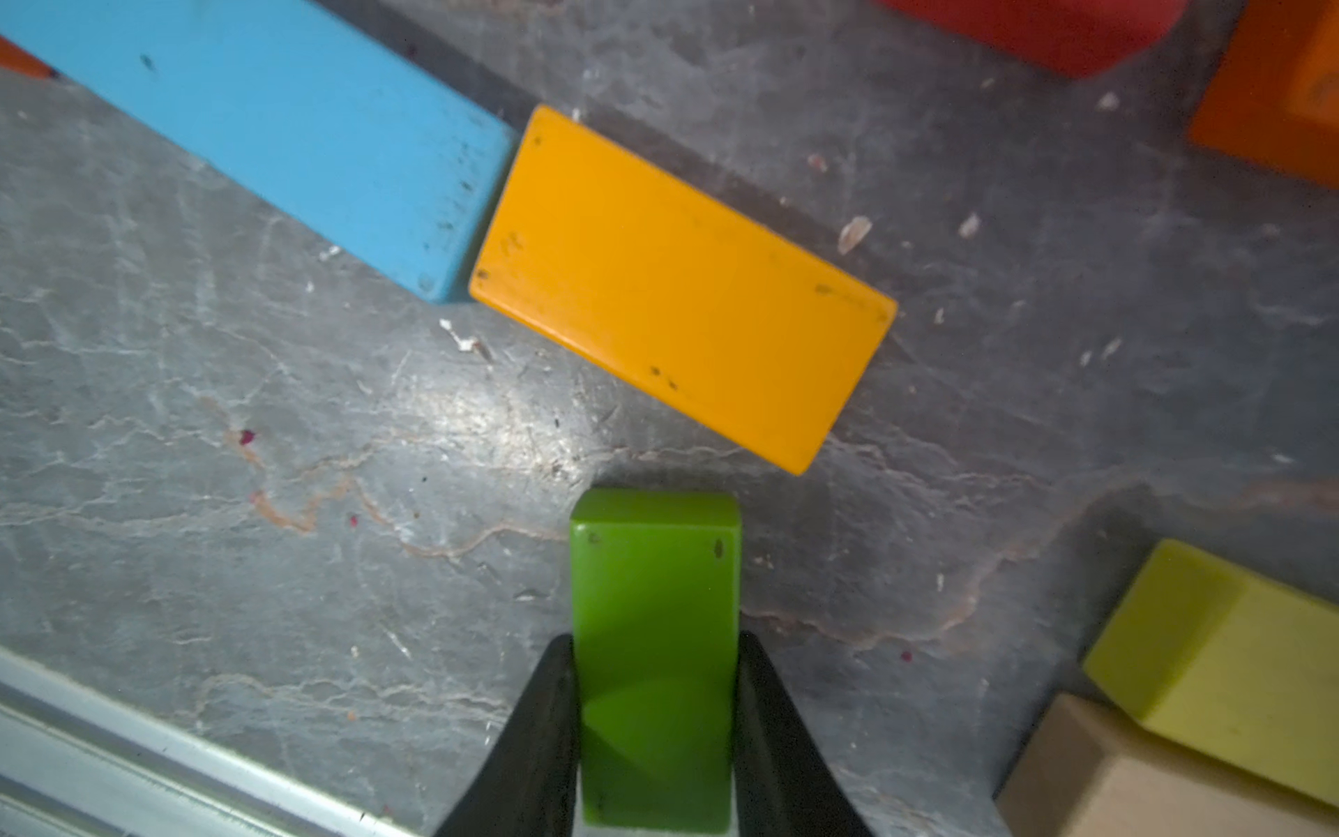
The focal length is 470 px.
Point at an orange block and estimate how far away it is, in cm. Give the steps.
Location: (621, 263)
Edge pixels: (501, 196), (851, 390)
Size in pixels = sqrt((851 - 501)**2 + (390 - 196)**2) = 400 px
Actual size ~ 6.0 cm
Depth = focal length * actual size / size in pixels = 470 * 6.0 / 400 = 7.0 cm
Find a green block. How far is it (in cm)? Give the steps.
Location: (653, 542)
Edge pixels: (576, 658), (736, 663)
Size in pixels = sqrt((736 - 576)**2 + (663 - 658)**2) = 160 px
Actual size ~ 2.9 cm
Depth = focal length * actual size / size in pixels = 470 * 2.9 / 160 = 8.5 cm
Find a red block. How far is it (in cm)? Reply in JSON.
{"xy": [1071, 36], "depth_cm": 6.6}
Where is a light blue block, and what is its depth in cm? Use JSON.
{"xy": [258, 82], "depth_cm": 7.2}
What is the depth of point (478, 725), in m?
0.110
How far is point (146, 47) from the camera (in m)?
0.073
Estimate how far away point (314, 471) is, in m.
0.101
